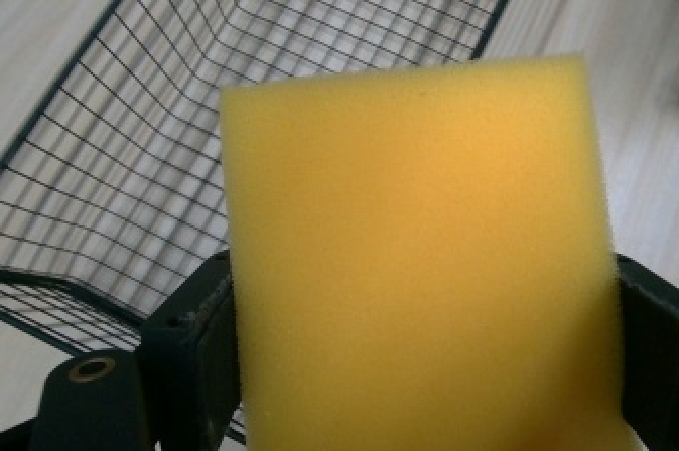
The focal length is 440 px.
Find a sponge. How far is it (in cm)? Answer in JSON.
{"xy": [418, 272], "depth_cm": 7.6}
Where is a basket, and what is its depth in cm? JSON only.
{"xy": [131, 172], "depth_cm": 24.3}
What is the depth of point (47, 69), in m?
0.25
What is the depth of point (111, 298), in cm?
23.0
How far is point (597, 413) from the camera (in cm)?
7.9
